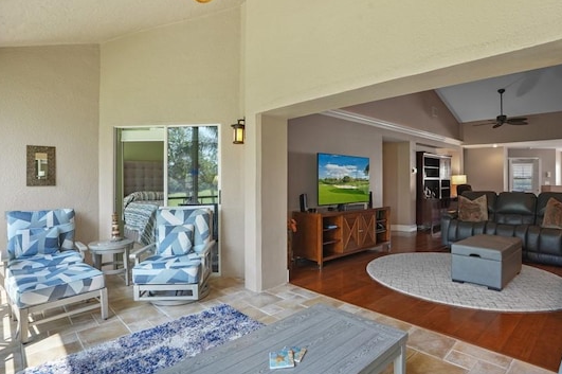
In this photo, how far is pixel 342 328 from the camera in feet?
6.26

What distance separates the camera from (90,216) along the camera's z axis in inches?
172

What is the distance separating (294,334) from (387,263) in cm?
345

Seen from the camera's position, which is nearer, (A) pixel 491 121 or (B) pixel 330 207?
(B) pixel 330 207

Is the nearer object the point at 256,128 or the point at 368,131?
the point at 256,128

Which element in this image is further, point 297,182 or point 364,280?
point 297,182

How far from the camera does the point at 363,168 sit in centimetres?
608

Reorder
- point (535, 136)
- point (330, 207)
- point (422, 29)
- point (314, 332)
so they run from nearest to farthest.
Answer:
point (314, 332) < point (422, 29) < point (330, 207) < point (535, 136)

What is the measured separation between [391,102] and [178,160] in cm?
476

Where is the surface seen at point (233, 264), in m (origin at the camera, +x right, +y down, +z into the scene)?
(-0.66, 1.07, 4.46)

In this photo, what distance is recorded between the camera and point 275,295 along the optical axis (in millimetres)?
3705

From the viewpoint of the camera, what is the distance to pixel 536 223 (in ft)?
17.4

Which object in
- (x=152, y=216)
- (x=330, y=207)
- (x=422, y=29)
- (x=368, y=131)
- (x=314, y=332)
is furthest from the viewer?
(x=368, y=131)

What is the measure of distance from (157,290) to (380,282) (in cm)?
267

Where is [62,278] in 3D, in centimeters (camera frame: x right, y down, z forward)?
(-196, 82, 295)

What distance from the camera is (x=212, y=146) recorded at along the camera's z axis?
449 cm

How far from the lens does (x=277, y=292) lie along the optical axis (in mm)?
3766

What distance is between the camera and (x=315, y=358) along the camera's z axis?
1.61 m

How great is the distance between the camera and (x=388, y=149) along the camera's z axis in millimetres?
8161

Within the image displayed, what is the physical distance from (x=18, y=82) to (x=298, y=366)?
4470 mm

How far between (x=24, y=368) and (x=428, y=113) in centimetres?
859

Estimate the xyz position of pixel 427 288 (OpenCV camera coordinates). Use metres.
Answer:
(1.75, 1.21, 3.73)

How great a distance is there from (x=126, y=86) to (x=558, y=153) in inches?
515
